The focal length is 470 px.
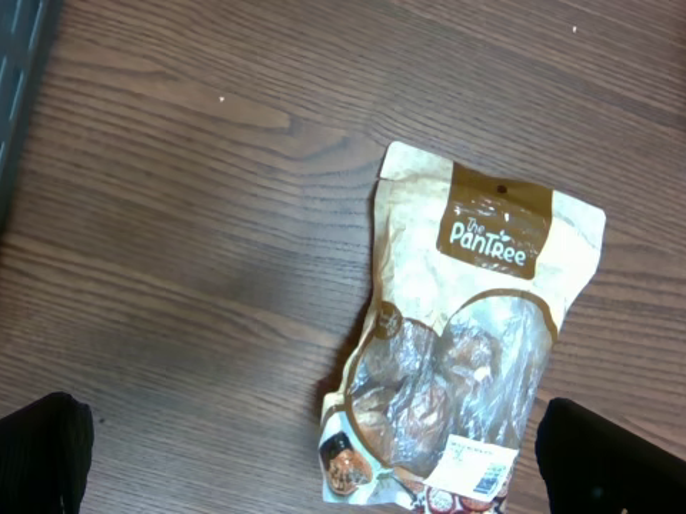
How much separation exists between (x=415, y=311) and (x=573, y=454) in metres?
0.195

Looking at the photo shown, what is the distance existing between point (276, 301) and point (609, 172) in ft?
0.802

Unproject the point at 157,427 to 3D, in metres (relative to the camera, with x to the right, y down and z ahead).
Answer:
(-0.118, 0.109, 0.285)

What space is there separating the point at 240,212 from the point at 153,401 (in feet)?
0.434

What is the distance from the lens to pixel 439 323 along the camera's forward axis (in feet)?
0.937

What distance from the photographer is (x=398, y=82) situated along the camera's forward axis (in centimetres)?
30.2

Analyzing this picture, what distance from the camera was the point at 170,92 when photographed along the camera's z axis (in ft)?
0.906

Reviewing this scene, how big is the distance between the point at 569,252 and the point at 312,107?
188 mm

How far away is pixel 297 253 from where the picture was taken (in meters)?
0.296

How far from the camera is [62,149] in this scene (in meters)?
0.265

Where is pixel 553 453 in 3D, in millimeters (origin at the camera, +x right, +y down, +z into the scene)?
(41, 38, 93)

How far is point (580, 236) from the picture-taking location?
313mm

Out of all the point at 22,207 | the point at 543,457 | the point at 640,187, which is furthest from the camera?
the point at 640,187

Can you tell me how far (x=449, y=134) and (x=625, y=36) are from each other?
0.142 metres

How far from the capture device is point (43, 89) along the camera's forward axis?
26.2cm

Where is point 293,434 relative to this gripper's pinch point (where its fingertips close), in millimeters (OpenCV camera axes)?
(-24, 83, 207)

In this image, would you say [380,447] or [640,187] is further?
[640,187]

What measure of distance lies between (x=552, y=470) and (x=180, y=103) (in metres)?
0.269

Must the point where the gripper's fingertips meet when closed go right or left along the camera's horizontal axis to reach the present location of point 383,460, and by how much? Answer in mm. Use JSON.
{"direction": "right", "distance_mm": 33}

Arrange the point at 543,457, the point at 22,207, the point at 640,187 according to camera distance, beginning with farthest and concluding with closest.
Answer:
the point at 640,187 > the point at 22,207 > the point at 543,457

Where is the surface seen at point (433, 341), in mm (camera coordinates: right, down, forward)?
(53, 51, 283)

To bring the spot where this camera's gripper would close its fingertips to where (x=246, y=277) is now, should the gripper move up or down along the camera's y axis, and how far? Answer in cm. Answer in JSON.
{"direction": "up", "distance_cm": 2.1}

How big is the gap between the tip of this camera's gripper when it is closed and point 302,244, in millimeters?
206

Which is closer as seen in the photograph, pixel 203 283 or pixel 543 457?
pixel 543 457

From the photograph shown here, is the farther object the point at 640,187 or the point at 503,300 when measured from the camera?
the point at 640,187

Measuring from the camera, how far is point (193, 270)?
0.932 ft

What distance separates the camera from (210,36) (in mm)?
279
